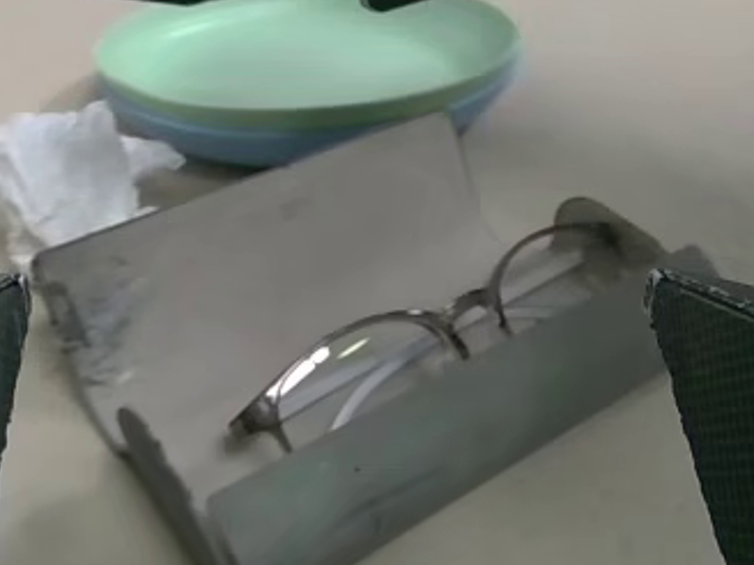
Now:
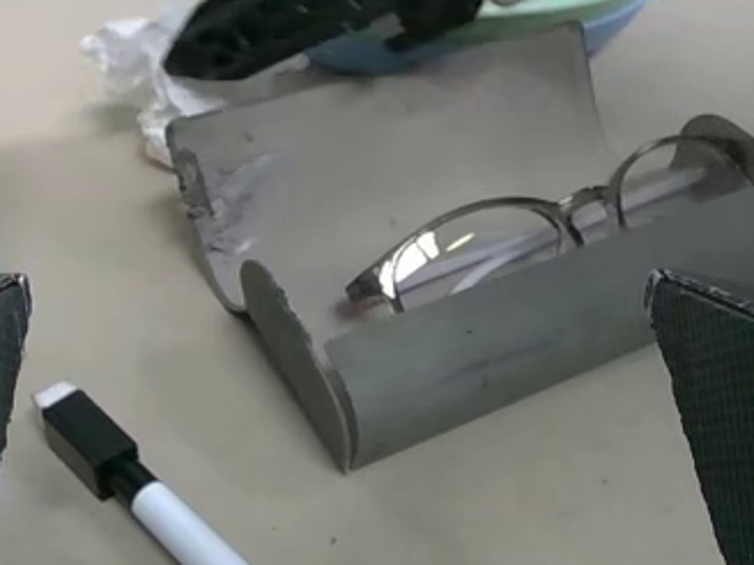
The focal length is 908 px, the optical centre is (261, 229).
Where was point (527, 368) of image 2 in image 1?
[420, 490]
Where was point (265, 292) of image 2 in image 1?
[143, 443]
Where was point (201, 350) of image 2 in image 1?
[82, 500]
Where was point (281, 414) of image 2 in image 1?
out of view
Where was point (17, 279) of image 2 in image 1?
on the gripper
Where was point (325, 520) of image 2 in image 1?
out of view
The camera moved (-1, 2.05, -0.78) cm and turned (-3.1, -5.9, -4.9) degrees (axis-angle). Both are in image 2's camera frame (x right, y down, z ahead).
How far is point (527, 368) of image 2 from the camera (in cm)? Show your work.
Match in image 1: (420, 490)
Lens distortion: small
With the camera's turn undone = (420, 490) rotated by (3.1, 5.9, 4.9) degrees = (494, 459)
Disparity in y = 459 − 368 = 91 px
Pixels from centre = 459 − 229 = 230 px
Depth = (focal length × move down − pixels from centre × move ahead) / disparity = (908 × 2.05 − 230 × (-0.78)) / 91 = (1861.4 − (-179.4)) / 91 = 2040.8 / 91 = 22.4 cm
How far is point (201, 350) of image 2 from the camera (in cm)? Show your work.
Match in image 1: (82, 500)
Lens distortion: small
With the camera's turn undone = (82, 500) rotated by (3.1, 5.9, 4.9) degrees = (160, 432)
Disparity in y = 432 − 350 = 82 px
Pixels from centre = 432 − 229 = 203 px
Depth = (focal length × move down − pixels from centre × move ahead) / disparity = (908 × 2.05 − 203 × (-0.78)) / 82 = (1861.4 − (-158.34)) / 82 = 2019.74 / 82 = 24.6 cm
